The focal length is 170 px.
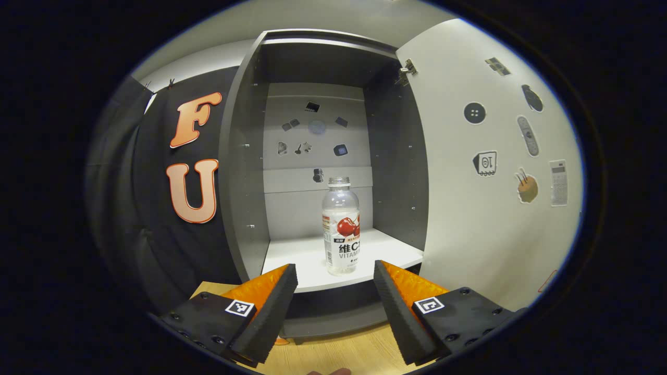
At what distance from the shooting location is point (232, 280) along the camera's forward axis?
0.596 metres

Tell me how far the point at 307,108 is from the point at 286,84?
143 millimetres

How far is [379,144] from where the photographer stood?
48.9cm

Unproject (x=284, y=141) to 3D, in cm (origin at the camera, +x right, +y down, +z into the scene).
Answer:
(-15.1, -17.1, 48.5)

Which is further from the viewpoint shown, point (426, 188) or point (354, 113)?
point (354, 113)

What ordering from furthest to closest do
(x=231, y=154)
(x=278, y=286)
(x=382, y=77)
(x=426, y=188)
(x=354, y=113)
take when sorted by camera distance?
1. (x=354, y=113)
2. (x=382, y=77)
3. (x=426, y=188)
4. (x=231, y=154)
5. (x=278, y=286)

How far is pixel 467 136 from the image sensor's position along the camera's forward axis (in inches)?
7.63

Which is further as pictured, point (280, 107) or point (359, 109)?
point (359, 109)

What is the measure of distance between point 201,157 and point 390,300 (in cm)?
81.5

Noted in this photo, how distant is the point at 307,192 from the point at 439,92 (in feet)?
1.497

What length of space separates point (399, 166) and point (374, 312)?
0.453m

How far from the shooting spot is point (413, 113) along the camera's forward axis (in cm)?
31.9

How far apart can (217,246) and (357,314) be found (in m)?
0.647

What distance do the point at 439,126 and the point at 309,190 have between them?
39.7cm

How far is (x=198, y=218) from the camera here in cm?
55.4

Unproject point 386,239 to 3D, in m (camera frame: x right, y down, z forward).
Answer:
(0.151, 0.158, 0.432)

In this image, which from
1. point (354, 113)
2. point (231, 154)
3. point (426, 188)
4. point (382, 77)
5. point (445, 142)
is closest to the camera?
point (231, 154)

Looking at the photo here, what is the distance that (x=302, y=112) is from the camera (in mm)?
498

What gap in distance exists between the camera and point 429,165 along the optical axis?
0.972 feet

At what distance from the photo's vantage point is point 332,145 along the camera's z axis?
52.4 cm

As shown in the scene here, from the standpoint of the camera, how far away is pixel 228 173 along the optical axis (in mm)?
185

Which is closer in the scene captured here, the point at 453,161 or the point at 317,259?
the point at 453,161

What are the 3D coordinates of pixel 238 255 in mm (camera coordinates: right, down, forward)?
(-130, 103, 187)
